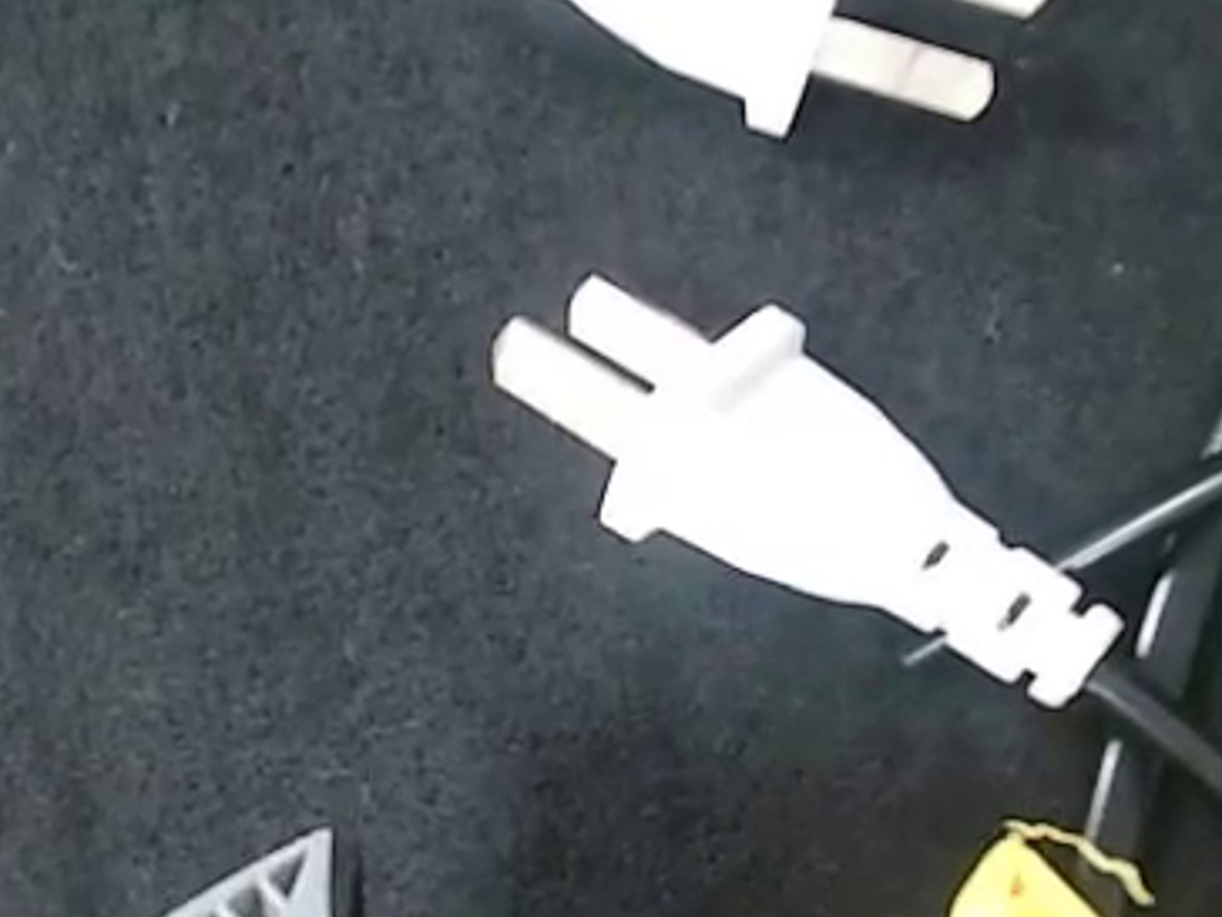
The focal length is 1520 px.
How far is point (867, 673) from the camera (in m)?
0.134
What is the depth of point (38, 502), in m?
0.165
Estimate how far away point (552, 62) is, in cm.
15.0
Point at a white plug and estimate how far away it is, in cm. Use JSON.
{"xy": [743, 451], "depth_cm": 12.2}
